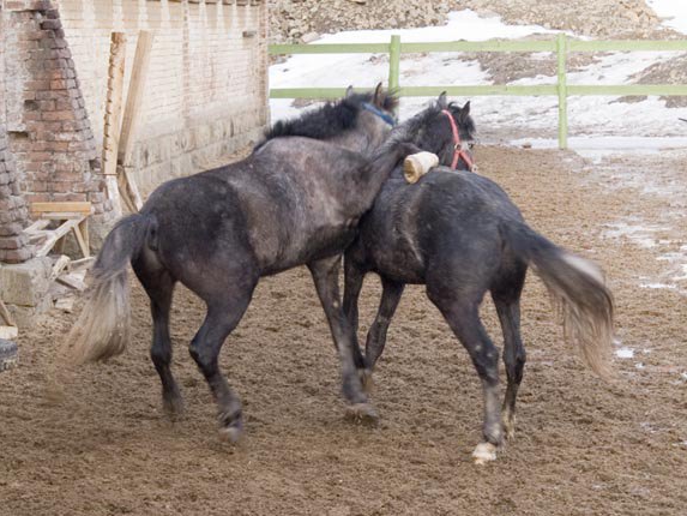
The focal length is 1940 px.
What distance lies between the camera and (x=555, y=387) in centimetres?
1111

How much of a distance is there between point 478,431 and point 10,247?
4635 millimetres

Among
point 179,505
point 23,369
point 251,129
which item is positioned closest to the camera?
point 179,505

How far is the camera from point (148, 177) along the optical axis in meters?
24.0

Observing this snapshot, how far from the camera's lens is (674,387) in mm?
11005

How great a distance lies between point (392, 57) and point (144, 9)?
1041cm

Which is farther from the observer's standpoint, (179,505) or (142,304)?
(142,304)

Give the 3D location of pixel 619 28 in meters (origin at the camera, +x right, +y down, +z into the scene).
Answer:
(8.20, -6.82, 57.68)

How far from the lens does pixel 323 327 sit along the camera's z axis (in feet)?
44.8

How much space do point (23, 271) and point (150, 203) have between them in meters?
3.83

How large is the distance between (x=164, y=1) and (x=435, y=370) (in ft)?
49.3

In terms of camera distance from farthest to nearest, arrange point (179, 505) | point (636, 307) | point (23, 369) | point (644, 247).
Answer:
point (644, 247) > point (636, 307) > point (23, 369) > point (179, 505)

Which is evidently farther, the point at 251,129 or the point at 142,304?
the point at 251,129

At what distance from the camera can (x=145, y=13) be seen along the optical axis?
24.3 metres

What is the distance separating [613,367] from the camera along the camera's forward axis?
11656mm

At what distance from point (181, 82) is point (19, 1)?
11.7 meters

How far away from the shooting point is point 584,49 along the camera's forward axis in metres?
33.6

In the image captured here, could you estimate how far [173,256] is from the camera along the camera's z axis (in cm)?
934

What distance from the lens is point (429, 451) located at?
30.5 feet

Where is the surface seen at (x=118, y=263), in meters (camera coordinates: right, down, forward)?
(-1.06, 0.03, 9.13)

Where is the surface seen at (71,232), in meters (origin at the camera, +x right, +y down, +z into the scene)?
(-2.24, -0.21, 15.94)

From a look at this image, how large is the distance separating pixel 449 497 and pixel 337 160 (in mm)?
2632

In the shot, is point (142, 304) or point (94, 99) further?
point (94, 99)
